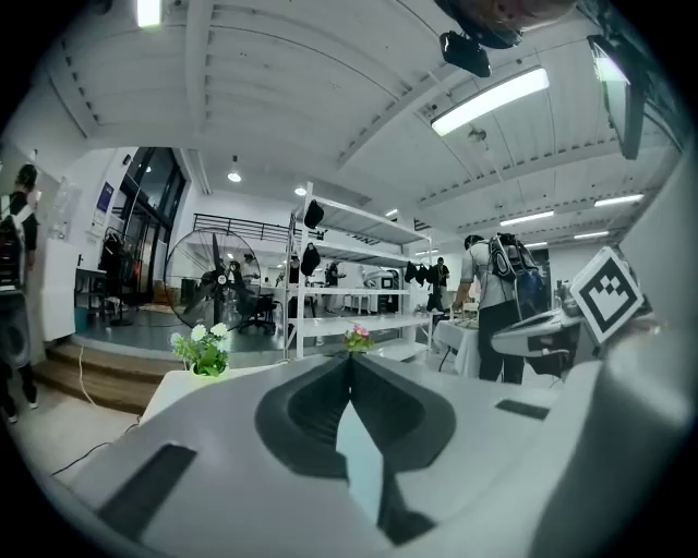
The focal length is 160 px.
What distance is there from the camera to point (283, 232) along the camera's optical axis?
23.438 feet

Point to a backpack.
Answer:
(502,257)

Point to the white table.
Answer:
[164,387]

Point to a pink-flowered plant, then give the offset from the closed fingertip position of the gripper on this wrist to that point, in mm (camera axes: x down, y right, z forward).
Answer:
(357, 337), offset (144, 20, 392)

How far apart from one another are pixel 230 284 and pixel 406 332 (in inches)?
103.80

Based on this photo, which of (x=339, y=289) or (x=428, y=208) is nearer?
(x=339, y=289)

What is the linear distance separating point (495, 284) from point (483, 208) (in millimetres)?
3099

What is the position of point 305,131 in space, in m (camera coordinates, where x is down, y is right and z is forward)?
(-1.775, -0.521, 1.609)

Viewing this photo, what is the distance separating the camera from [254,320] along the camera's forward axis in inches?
96.47

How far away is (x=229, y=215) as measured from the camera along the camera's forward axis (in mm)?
5885

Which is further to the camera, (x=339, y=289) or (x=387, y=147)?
(x=387, y=147)

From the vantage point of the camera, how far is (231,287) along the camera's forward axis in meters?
1.11

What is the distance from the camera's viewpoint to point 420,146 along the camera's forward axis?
5.747 feet

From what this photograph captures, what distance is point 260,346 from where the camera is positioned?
191.4 centimetres

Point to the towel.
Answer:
(357, 463)

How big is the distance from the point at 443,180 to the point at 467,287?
2.12m

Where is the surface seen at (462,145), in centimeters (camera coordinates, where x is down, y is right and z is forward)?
(-171.0, 150.5, 156.2)

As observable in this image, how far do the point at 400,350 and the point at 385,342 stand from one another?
355 millimetres

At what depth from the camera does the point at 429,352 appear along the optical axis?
231.5 centimetres

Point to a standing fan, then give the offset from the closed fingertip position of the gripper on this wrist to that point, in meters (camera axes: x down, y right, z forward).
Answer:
(214, 278), offset (-0.030, -0.965, 0.877)

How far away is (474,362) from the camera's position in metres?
1.17

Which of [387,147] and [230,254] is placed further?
[387,147]
